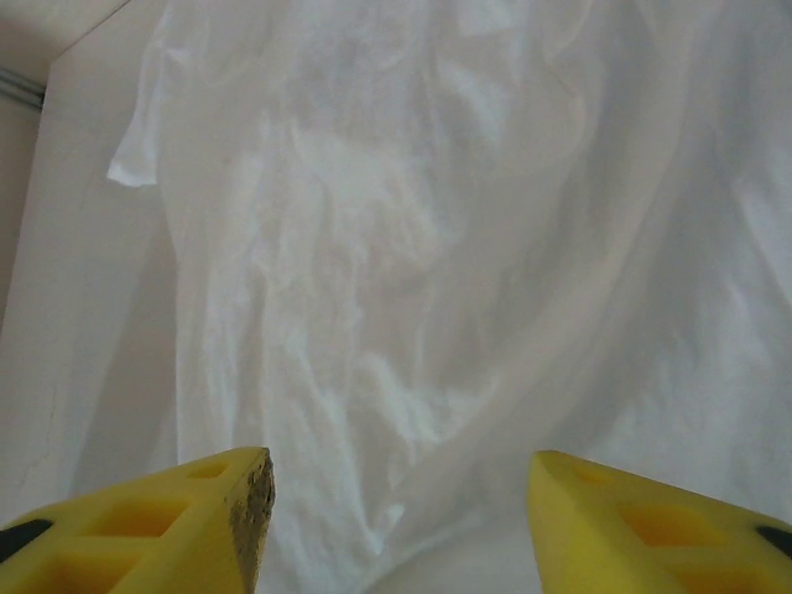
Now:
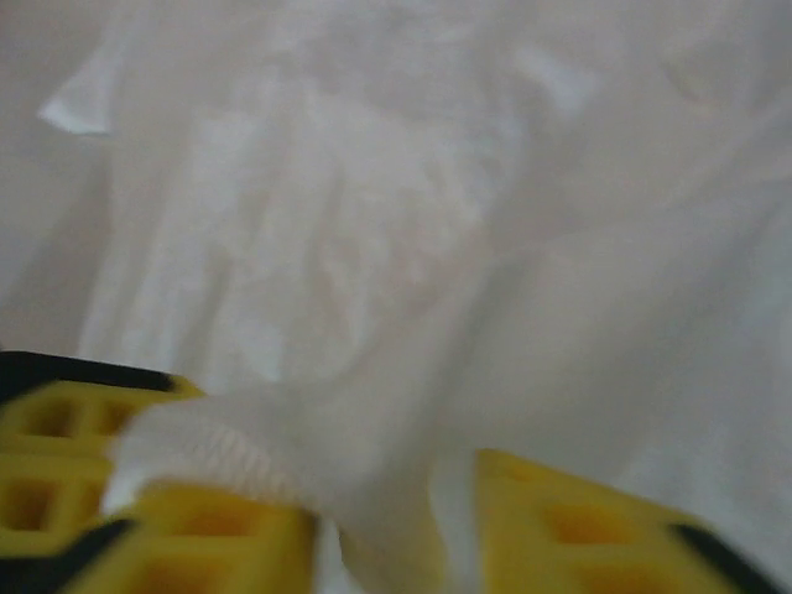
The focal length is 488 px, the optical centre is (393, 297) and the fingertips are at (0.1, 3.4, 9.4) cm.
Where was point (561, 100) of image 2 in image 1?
[474, 109]
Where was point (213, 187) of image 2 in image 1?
[241, 219]
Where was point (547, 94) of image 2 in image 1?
[464, 106]
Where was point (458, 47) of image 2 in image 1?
[396, 72]
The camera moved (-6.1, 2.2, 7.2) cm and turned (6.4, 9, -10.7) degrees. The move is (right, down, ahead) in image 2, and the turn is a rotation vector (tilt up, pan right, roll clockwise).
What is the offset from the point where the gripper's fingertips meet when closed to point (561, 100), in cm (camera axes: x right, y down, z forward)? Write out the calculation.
In image 1: (474, 109)
Lens distortion: small
Corrected for the turn = (474, 109) rotated by (-6.4, -9, 10.7) degrees = (422, 182)
Disparity in x = 422 - 561 = -139 px
Pixels from centre = 422 - 393 = 29 px
Depth = (focal length * move right - pixels from centre * move ahead) / disparity = (488 * (-6.1) - 29 * 7.2) / (-139) = (-2976.8 - 208.8) / (-139) = -3185.6 / (-139) = 22.9 cm
Right of the camera = (x - centre x) * depth / focal length = (561 - 393) * 22.9 / 488 = 7.9 cm
Down from the camera = (y - centre y) * depth / focal length = (100 - 297) * 22.9 / 488 = -9.2 cm
Offset = (right, down, depth) - fingertips = (7.9, -9.2, 22.9) - (0.1, 3.4, 9.4) = (7.8, -12.6, 13.5) cm
Between the fingers? no
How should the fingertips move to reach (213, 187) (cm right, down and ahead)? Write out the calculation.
In image 1: (241, 219)
Lens distortion: small
Corrected for the turn = (241, 219) rotated by (-6.4, -9, 10.7) degrees = (169, 236)
Disparity in y = 236 - 187 = 49 px
Pixels from centre = 236 - 297 = -61 px
Depth = (focal length * move down - pixels from centre * move ahead) / disparity = (488 * 2.2 - (-61) * 7.2) / 49 = (1073.6 - (-439.2)) / 49 = 1512.8 / 49 = 30.9 cm
Right of the camera = (x - centre x) * depth / focal length = (213 - 393) * 30.9 / 488 = -11.4 cm
Down from the camera = (y - centre y) * depth / focal length = (187 - 297) * 30.9 / 488 = -7.0 cm
Offset = (right, down, depth) - fingertips = (-11.4, -7.0, 30.9) - (0.1, 3.4, 9.4) = (-11.5, -10.4, 21.5) cm
Between the fingers? no
